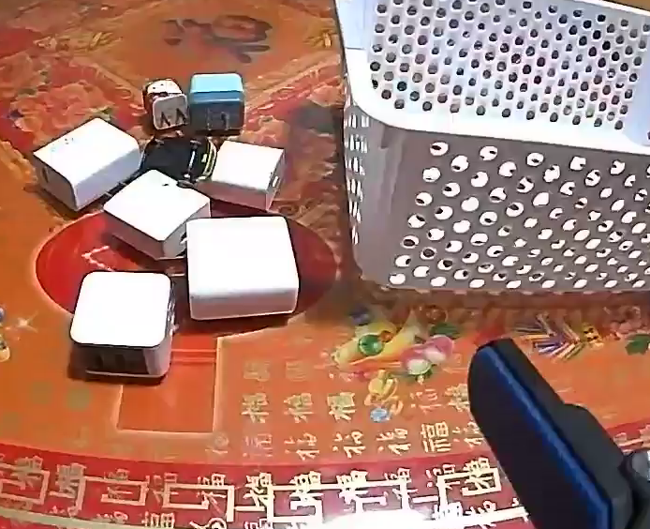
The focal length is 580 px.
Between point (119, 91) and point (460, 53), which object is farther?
point (119, 91)

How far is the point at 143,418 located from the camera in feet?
0.891

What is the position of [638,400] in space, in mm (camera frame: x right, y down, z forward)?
(189, 87, 304)

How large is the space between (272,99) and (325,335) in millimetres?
244

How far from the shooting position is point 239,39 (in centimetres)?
55.5

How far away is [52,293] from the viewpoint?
1.035 feet

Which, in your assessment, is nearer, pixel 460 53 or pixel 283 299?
pixel 283 299

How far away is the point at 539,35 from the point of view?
1.346 feet

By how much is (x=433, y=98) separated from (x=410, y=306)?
0.622 feet

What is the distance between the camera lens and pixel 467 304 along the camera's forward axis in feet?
1.130

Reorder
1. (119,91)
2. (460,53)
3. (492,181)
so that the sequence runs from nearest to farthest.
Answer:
1. (492,181)
2. (460,53)
3. (119,91)

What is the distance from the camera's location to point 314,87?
0.499 metres

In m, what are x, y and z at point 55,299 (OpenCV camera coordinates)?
(-0.156, 0.024, 0.312)

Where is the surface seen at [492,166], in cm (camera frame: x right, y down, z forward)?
(7.5, -4.1, 24.8)

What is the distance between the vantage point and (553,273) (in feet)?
1.017

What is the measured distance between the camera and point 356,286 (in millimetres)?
346

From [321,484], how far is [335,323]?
9.8cm

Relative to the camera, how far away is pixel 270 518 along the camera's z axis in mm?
247

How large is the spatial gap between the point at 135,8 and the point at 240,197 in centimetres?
37.9

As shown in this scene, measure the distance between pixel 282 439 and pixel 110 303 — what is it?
0.108m

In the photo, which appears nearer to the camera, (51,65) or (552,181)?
(552,181)

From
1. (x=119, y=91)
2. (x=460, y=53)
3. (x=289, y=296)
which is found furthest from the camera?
(x=119, y=91)

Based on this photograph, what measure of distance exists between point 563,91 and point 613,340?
218mm
